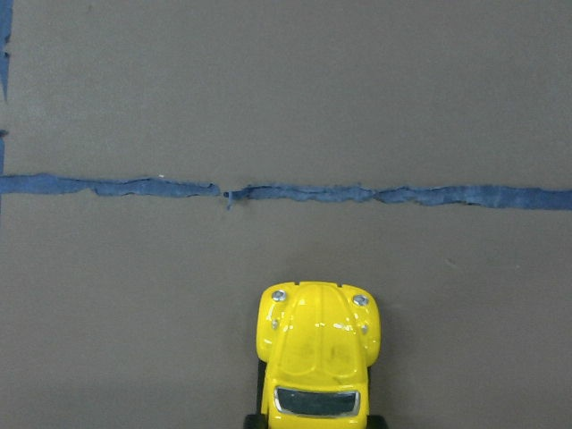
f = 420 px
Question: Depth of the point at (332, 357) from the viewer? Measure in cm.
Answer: 14.1 cm

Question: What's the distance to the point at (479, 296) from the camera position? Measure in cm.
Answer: 17.4 cm

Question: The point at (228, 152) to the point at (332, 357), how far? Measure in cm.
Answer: 9.7 cm

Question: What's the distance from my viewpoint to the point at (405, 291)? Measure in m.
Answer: 0.176 m

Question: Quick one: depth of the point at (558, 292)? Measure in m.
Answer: 0.172 m

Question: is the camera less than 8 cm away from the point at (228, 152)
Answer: no

